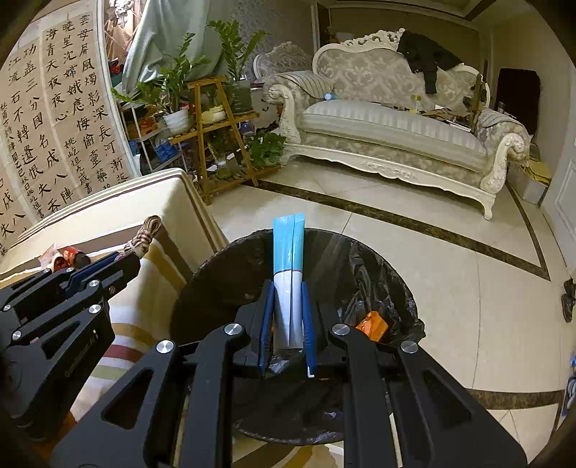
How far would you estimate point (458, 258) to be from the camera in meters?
0.883

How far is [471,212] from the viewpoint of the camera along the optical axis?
1115 mm

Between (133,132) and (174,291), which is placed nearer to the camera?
(174,291)

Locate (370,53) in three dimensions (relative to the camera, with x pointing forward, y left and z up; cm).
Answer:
(131.8, -69.5, 151.6)

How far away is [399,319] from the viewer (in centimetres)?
21.1

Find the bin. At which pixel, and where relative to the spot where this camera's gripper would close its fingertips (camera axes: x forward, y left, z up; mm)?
[378, 273], offset (130, -111, -14)

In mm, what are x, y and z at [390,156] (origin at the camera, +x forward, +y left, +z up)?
(1233, -639, 481)

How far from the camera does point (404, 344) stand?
0.066m

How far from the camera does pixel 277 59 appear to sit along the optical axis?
2.425 metres

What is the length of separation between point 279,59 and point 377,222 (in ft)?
9.243

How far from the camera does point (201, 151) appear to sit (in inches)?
44.39

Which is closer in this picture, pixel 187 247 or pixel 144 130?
pixel 187 247

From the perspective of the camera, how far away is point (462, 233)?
39.29 inches

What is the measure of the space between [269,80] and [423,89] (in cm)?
120.1

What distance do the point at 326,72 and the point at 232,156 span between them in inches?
45.71

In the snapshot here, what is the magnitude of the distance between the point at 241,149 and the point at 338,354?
1382 mm

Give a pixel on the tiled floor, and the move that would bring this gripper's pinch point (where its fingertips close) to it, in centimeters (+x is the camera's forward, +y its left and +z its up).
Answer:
(468, 288), offset (62.1, -82.4, -21.7)

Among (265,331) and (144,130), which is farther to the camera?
(144,130)

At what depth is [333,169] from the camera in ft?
5.113
